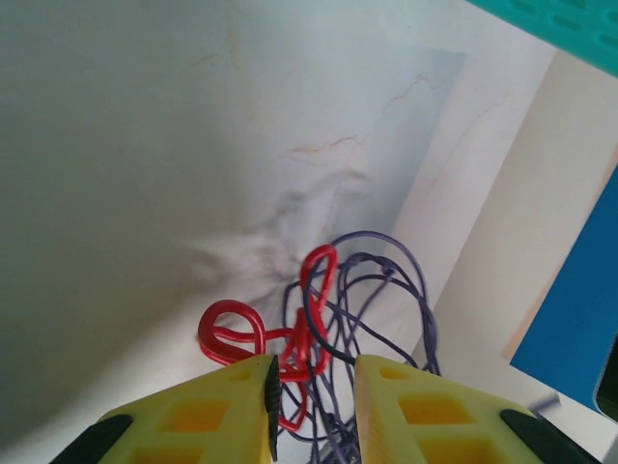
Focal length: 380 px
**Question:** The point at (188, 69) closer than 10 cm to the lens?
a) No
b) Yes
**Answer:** b

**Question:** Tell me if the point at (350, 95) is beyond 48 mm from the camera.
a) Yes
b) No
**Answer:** a

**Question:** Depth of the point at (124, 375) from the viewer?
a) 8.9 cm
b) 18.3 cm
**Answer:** a

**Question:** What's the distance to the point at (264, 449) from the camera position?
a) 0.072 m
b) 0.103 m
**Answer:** a

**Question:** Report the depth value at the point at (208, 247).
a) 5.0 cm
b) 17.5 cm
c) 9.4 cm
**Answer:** c

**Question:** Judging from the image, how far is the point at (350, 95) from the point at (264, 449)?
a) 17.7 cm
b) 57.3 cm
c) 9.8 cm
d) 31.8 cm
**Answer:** c

